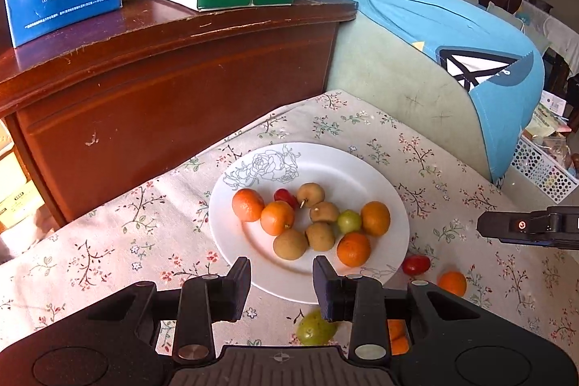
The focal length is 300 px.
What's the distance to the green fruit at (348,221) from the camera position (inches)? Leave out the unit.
10.7
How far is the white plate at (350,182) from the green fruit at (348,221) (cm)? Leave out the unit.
8.2
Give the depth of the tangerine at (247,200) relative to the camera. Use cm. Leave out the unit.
27.5
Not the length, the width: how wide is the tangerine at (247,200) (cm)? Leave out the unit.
3.0
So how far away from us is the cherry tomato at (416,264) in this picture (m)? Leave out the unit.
0.263
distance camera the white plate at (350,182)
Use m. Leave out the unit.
0.343
